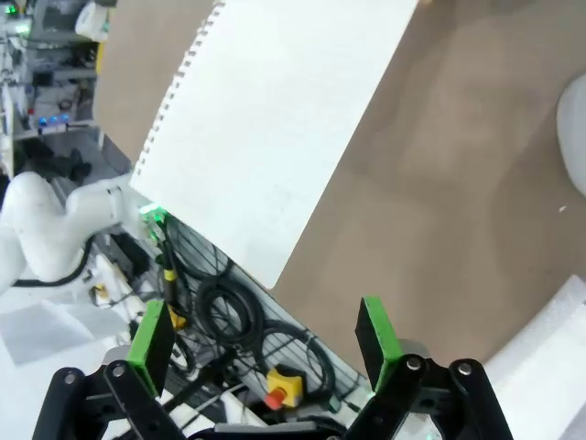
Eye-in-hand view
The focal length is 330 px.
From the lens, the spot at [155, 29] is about 49.2 cm away.
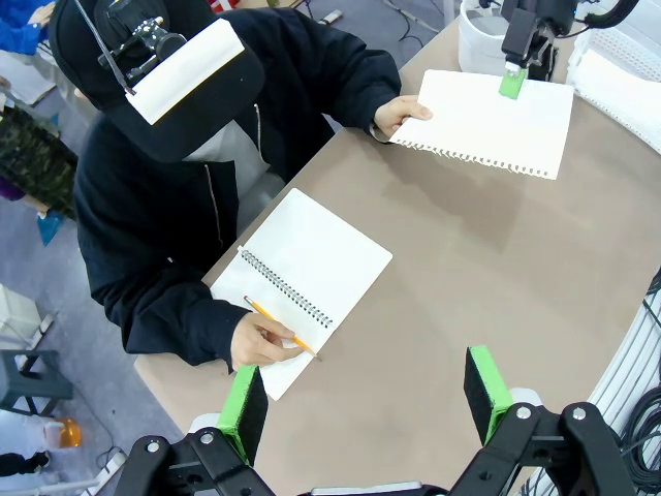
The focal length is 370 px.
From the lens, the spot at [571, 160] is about 53.4 cm away.
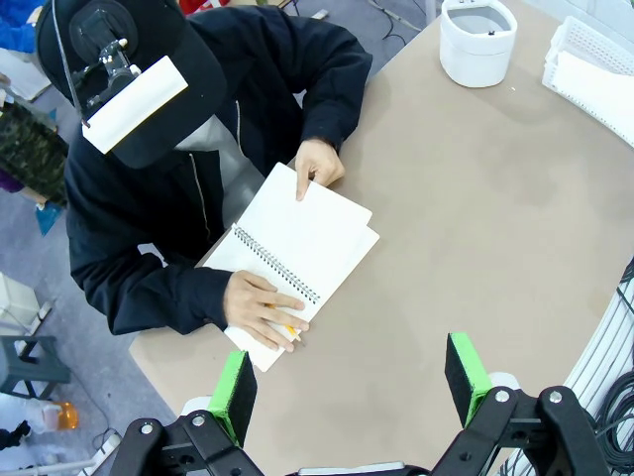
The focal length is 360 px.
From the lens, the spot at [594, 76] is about 55.0 cm away.
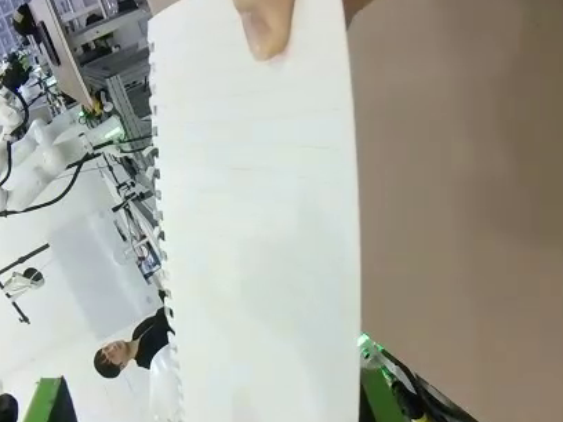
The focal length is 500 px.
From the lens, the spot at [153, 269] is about 246.8 cm away.
